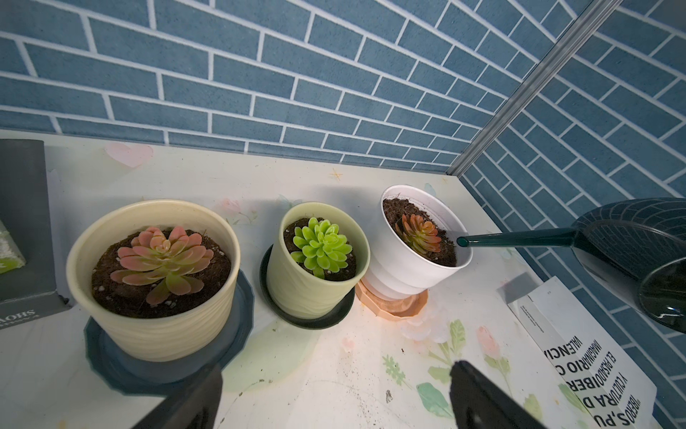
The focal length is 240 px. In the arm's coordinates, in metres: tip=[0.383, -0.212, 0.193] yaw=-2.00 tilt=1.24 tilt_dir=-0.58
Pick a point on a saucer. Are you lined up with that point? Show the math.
Saucer: pixel (308, 323)
Going straight down, the gripper lands at: (256, 420)
Offset right in the image ≈ 0.039 m
Offset up in the image ≈ 0.087 m
Image right, in the arm's axes = (cos(yaw), sin(yaw)) = (cos(-2.00), sin(-2.00)) = (-0.416, -0.909)
Image up, in the arm's axes = (-sin(yaw), cos(yaw)) = (0.909, -0.416)
Move = offset right × image right + offset up × image up = 0.039 × (-0.416, -0.909) + 0.087 × (0.909, -0.416) = (0.063, -0.072) m
Target = tip + move = (0.383, -0.212) + (0.063, -0.072) = (0.446, -0.284) m
Length of the move = √(0.063² + (-0.072)²) = 0.096 m
Lined up (within 0.02 m)? 0.096 ≥ 0.02, so no
